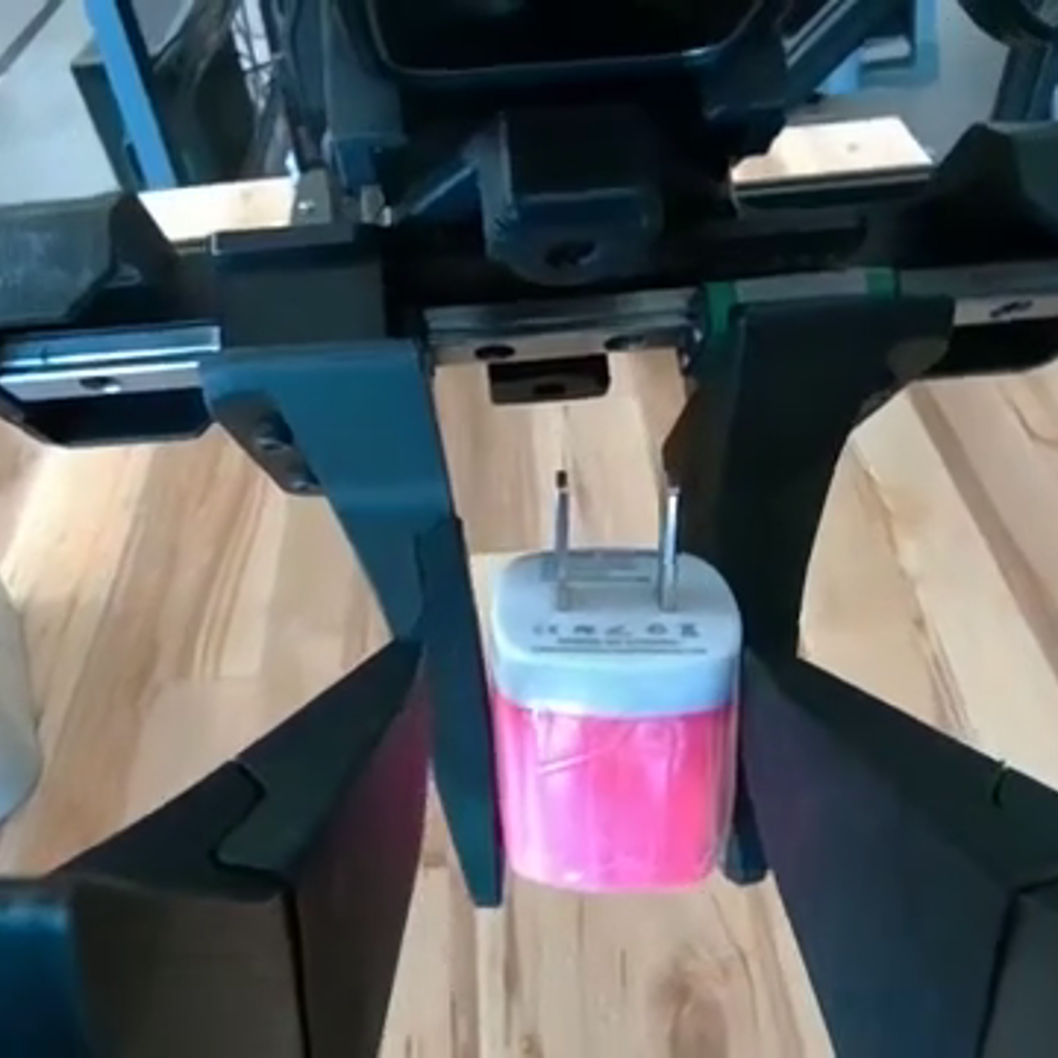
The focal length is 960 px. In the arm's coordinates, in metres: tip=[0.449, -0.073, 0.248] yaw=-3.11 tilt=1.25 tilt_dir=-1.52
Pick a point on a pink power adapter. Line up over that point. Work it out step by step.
Pink power adapter: pixel (612, 747)
Spot straight below the gripper: (587, 702)
Gap right in the image ≈ 0.003 m
Gap up in the image ≈ -0.003 m
Image right, in the arm's axes = (cos(yaw), sin(yaw)) = (cos(-3.11), sin(-3.11)) = (-1.000, -0.032)
Image up, in the arm's axes = (-sin(yaw), cos(yaw)) = (0.032, -1.000)
Move = gap right × image right + gap up × image up = 0.003 × (-1.000, -0.032) + (-0.003) × (0.032, -1.000) = (-0.003, 0.003) m
Target = tip + move = (0.449, -0.073) + (-0.003, 0.003) = (0.446, -0.070) m
Length of the move = √((-0.003)² + 0.003²) = 0.004 m
Lined up before moving (within 0.02 m)? 0.004 < 0.02, so yes
